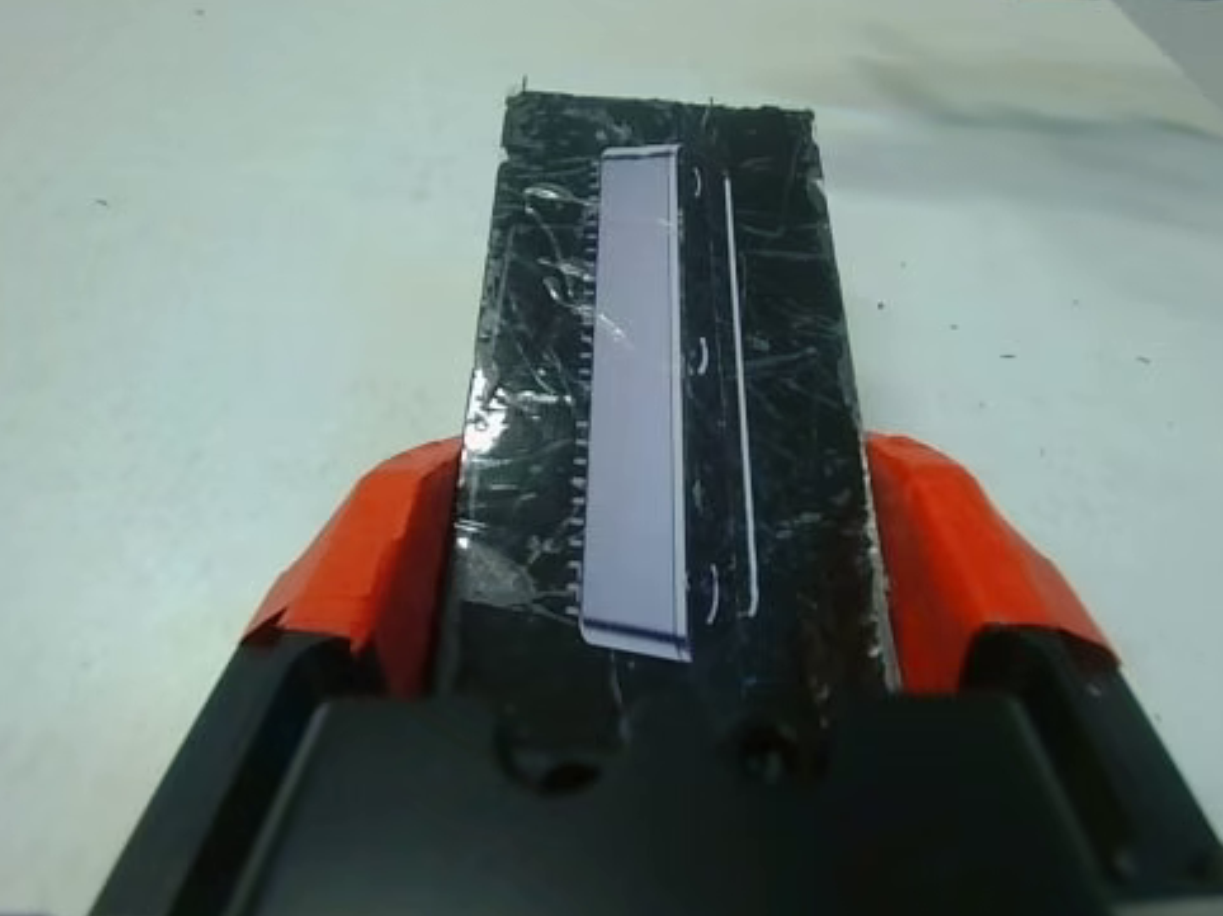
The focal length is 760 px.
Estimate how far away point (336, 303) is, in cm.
15.9
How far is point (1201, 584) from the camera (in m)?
0.143
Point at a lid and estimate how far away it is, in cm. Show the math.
Location: (666, 371)
Edges: (467, 417), (862, 445)
Apparent span = sqrt((862 - 467)**2 + (445 - 417)**2) = 396 px
Physical span ~ 5.9 cm
Distance = focal length * physical span / apparent span = 760 * 5.9 / 396 = 11.3 cm
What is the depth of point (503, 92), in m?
0.233
